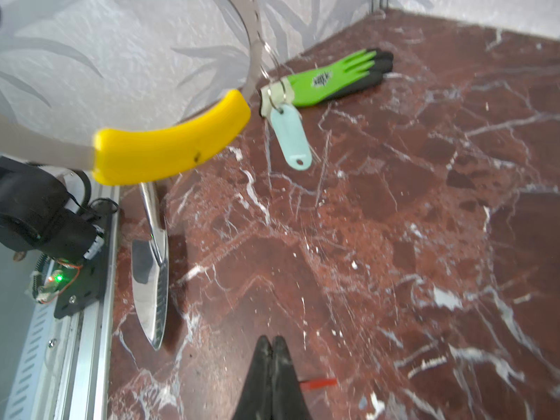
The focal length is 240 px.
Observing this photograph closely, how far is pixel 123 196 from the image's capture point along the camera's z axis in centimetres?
43.7

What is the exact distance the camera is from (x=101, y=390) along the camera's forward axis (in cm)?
24.2

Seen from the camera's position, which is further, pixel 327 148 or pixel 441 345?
pixel 327 148

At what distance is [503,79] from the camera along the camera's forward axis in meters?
0.340

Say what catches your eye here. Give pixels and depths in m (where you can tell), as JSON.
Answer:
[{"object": "pale mint-green tag", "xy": [292, 137]}, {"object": "red tag", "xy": [319, 382], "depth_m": 0.199}]

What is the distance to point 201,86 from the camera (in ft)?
1.919

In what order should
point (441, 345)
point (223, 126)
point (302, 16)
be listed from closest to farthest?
point (223, 126) < point (441, 345) < point (302, 16)

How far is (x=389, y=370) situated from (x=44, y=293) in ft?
1.502

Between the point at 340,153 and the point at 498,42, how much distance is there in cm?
31.0

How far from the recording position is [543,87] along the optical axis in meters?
0.314

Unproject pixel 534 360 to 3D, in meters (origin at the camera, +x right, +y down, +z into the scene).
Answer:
(0.181, 0.100, 0.177)

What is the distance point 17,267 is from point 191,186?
35.0 centimetres

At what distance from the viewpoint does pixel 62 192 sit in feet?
0.996

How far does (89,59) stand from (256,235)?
0.516 metres

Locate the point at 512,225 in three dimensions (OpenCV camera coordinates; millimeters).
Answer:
(216, 14, 231)

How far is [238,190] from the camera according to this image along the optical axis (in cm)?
36.0

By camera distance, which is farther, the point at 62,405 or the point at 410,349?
the point at 62,405

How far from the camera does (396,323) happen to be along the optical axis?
21.0 cm
